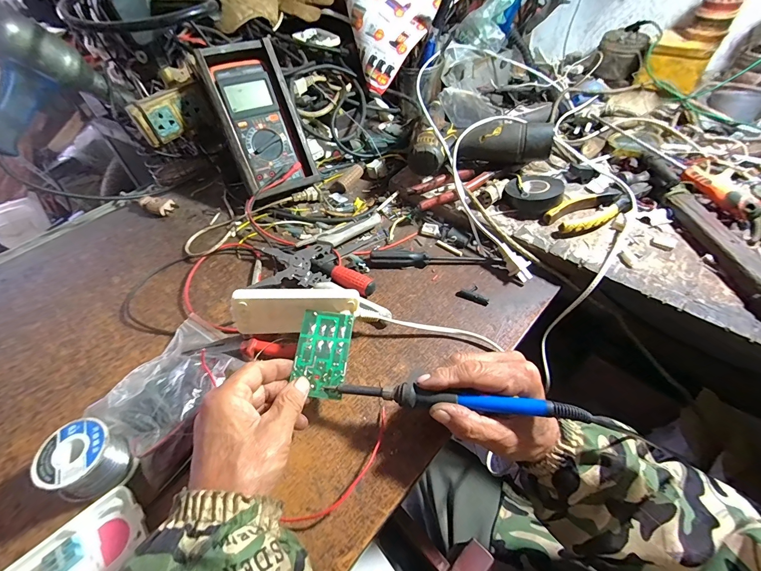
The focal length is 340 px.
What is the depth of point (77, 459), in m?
0.264
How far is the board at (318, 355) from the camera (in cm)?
33.8
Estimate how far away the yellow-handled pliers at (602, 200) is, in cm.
46.6
